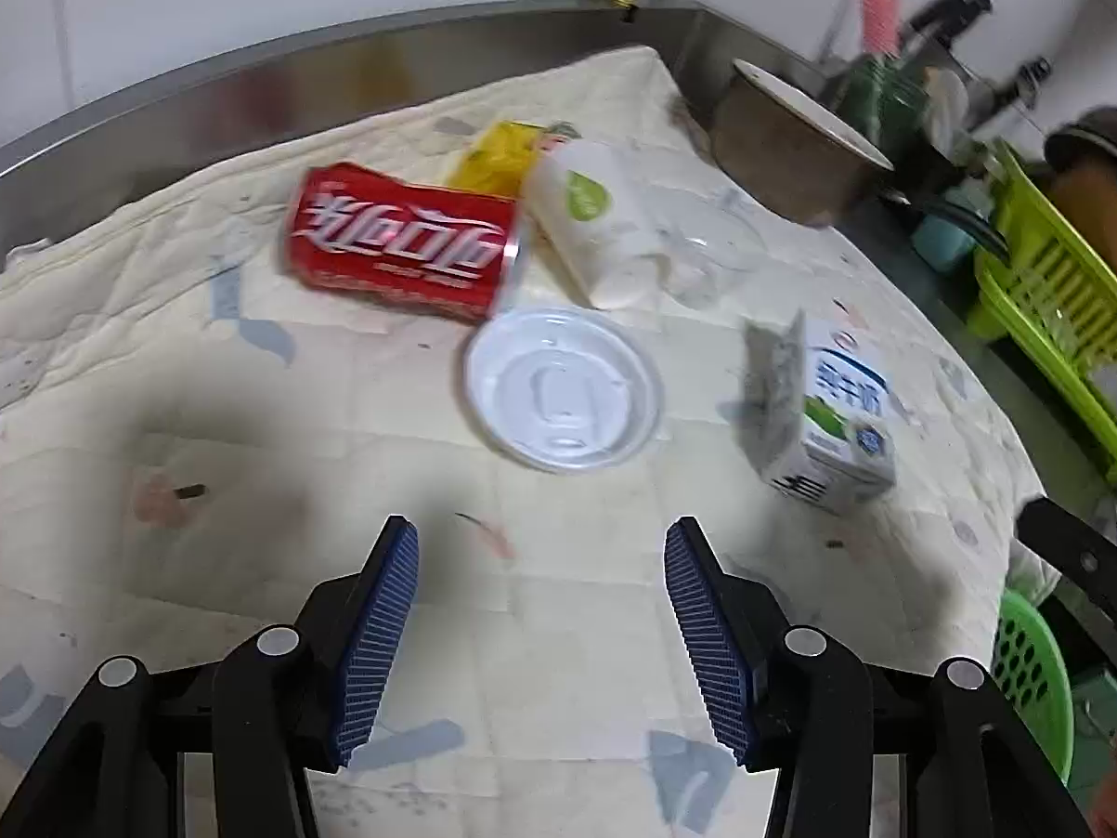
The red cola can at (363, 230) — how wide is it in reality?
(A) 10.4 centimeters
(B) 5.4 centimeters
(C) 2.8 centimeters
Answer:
B
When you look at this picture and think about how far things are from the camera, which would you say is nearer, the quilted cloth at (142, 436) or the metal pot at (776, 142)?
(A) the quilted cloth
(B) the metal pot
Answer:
A
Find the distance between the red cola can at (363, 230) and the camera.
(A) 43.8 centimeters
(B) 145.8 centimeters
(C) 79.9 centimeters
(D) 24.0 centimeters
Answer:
D
